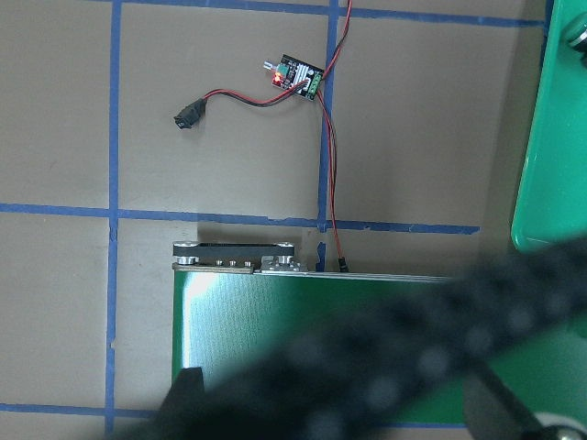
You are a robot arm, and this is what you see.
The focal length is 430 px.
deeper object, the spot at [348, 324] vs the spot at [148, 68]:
The spot at [148, 68].
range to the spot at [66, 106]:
47.7 cm.
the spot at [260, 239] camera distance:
49.3 cm.
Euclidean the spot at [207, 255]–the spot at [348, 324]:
30.9 cm.
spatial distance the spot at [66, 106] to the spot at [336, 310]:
37.3 cm.
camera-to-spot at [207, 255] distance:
42.9 cm.
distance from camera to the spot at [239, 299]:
42.9 cm.
